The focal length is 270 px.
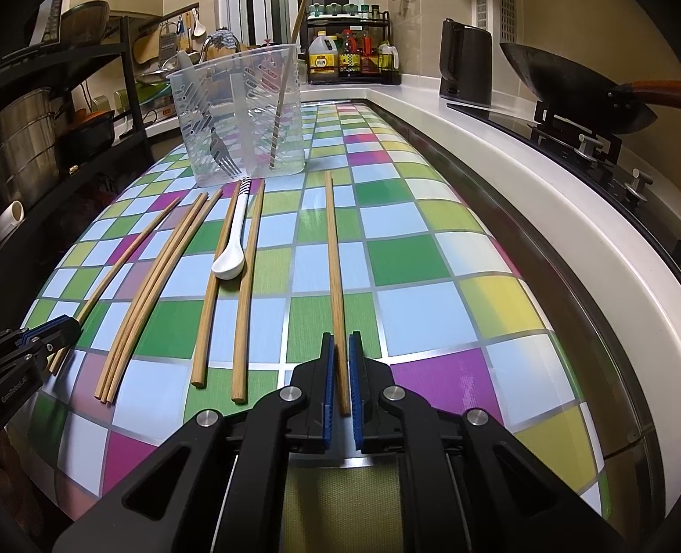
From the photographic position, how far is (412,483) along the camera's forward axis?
4.6 cm

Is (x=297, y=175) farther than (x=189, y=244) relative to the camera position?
Yes

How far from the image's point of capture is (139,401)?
0.345 feet

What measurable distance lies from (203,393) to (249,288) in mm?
72

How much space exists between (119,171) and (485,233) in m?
1.186

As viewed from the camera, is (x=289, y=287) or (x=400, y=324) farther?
(x=289, y=287)

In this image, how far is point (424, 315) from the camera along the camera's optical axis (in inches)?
5.60

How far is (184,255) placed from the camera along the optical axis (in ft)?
0.637

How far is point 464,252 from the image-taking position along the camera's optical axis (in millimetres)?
176

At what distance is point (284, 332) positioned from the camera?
14.2 cm

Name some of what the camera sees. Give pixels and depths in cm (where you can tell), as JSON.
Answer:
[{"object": "clear utensil holder", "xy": [243, 120]}, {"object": "counter", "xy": [450, 257], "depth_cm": 17.4}, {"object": "dark kettle", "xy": [465, 60], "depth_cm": 47.5}, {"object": "bottle rack", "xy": [353, 50], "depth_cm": 91.7}, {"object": "wok", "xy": [573, 99]}, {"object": "white ledge", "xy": [559, 200], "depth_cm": 14.3}]

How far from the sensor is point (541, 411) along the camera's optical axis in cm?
9.1

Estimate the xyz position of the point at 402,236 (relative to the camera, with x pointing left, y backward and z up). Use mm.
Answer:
(-46, -194, 30)

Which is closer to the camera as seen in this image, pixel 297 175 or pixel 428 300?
pixel 428 300

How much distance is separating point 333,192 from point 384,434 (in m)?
0.226

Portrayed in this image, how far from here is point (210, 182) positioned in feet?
0.972

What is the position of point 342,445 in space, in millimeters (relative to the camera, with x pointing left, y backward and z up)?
(-1, -97, -71)

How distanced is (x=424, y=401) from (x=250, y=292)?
0.402ft
